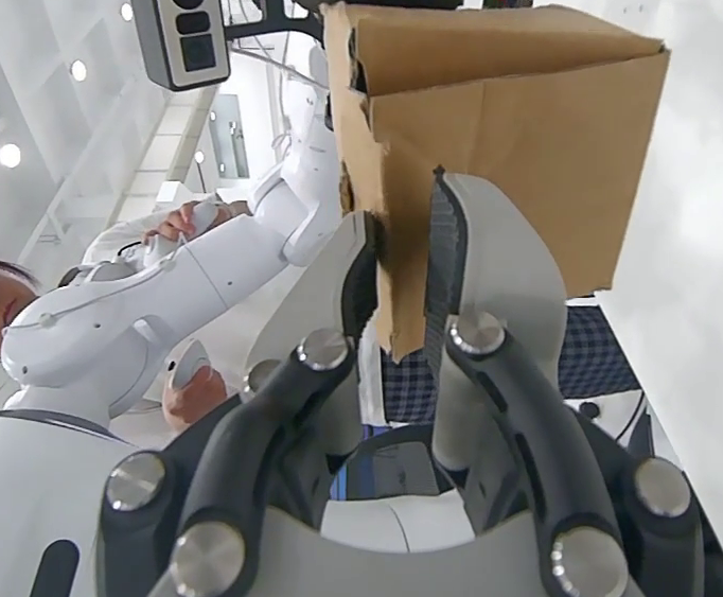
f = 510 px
Are the camera and the spot at column 41, row 167 less than 200 centimeters apart?
A) Yes B) No
B
Estimate the distance between the camera and the spot at column 695, row 267.
A) 32.0 centimeters B) 110.4 centimeters C) 205.0 centimeters D) 59.4 centimeters
A
What's the z-distance of the spot at column 710, row 192 from the camera?
A) 14.0 centimeters B) 29.4 centimeters
B
